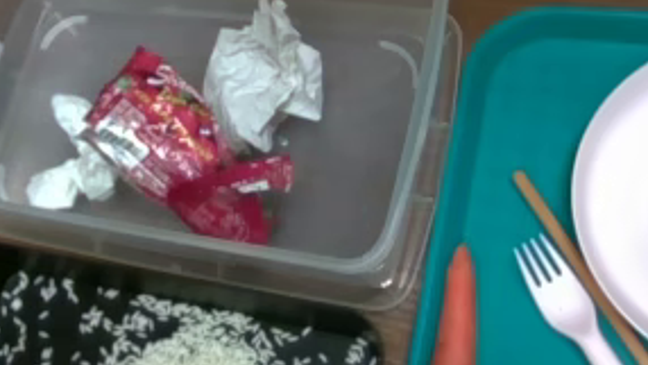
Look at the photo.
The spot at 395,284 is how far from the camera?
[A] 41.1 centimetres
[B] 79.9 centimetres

A

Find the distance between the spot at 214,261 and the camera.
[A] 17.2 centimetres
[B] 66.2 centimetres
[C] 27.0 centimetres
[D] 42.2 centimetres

D

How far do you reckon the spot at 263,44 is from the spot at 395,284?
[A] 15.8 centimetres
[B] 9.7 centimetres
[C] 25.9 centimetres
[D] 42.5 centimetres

A

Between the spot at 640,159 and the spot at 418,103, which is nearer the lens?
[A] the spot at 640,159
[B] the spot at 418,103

B

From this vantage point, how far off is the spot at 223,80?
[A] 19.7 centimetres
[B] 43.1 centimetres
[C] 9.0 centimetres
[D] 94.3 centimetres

B

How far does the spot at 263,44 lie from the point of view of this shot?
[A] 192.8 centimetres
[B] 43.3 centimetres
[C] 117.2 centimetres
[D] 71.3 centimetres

B

